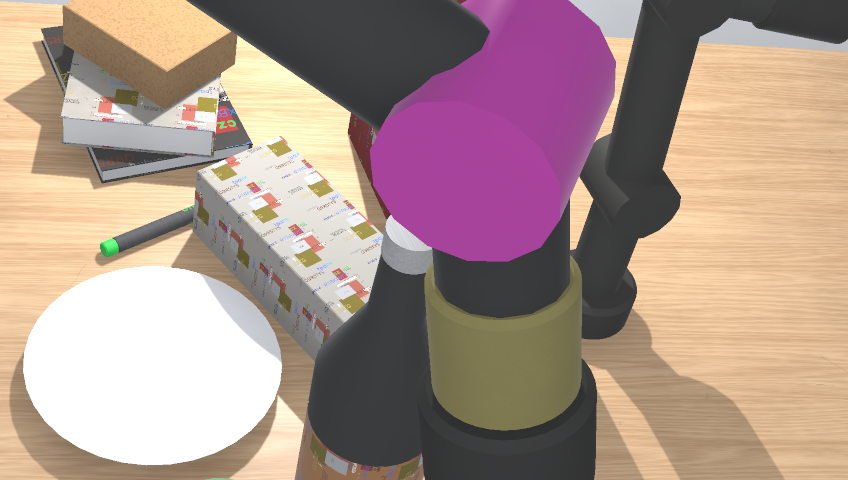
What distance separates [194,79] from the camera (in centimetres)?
112.6

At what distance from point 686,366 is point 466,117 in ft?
2.154

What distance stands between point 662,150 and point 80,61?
0.486 m

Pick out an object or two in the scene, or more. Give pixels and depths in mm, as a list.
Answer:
- bottle (373, 376): 743 mm

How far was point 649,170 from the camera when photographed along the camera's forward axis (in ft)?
3.169

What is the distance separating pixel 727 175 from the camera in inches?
48.87

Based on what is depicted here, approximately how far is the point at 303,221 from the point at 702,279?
0.341 metres

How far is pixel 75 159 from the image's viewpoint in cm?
112.1

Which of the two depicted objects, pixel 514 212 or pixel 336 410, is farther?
pixel 336 410

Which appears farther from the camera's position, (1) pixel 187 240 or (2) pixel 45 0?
(2) pixel 45 0

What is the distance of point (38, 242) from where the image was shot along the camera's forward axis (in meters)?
1.053

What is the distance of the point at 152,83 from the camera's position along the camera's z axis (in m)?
1.105

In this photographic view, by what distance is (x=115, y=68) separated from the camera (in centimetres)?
112.4

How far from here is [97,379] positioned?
96.9cm

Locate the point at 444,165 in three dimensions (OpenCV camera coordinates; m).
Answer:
(0.007, -0.025, 0.477)

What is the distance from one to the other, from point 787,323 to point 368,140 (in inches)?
14.55

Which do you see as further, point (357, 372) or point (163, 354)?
point (163, 354)

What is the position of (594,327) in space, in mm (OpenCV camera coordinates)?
(129, 66, 1062)
